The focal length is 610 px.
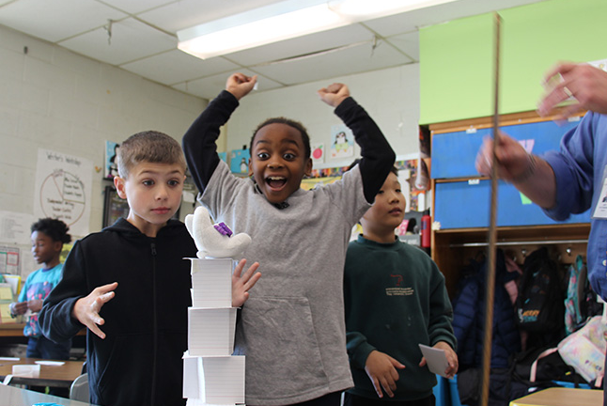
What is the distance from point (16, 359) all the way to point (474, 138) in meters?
3.17

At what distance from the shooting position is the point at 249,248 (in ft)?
5.38

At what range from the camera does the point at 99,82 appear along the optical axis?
5450mm

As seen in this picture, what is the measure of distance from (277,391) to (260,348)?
4.4 inches

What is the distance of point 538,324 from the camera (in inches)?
160

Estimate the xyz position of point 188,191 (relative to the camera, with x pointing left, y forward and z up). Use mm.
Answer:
(1172, 6290, 120)

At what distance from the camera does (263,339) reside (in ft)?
5.06

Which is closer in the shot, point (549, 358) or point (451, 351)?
point (451, 351)

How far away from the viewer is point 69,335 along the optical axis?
63.4 inches

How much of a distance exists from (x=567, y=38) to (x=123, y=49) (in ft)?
11.4

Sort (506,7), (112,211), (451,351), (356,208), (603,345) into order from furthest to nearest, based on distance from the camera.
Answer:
(112,211) → (506,7) → (603,345) → (451,351) → (356,208)

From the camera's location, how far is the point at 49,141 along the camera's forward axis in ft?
16.5

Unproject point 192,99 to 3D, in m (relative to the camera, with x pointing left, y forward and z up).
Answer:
(1.14, 6.32, 1.07)

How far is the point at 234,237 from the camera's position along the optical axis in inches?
49.2

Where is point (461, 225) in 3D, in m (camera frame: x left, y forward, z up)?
(-1.10, 4.24, -0.15)

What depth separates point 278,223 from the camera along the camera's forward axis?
5.47 feet

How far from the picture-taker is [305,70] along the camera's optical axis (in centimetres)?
554

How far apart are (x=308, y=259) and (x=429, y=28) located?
3366mm

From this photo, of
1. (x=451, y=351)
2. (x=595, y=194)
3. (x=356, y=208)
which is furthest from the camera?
(x=451, y=351)

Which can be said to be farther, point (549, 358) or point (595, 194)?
point (549, 358)

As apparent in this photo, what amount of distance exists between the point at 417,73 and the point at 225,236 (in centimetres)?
430

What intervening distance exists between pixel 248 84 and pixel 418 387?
118 cm

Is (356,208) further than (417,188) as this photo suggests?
No
